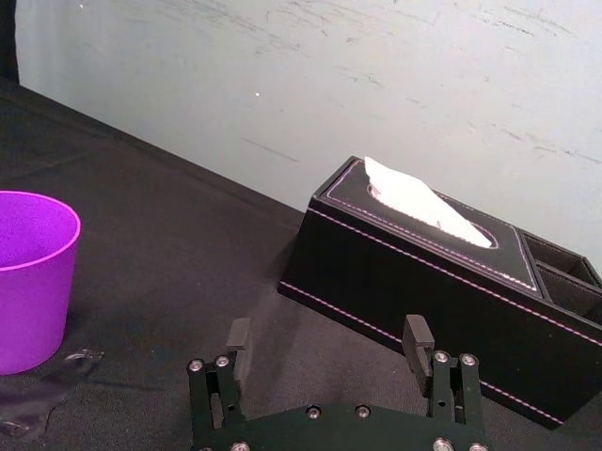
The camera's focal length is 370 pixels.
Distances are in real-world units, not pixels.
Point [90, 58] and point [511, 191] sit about 841 mm from each other.
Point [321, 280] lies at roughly 293 mm from the camera.
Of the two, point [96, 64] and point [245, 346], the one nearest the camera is point [245, 346].
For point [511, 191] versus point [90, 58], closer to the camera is point [511, 191].
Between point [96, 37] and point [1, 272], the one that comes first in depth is point [1, 272].
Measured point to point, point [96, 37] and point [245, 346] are 816 mm apart.
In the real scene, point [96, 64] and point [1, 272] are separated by 769 mm, point to point.
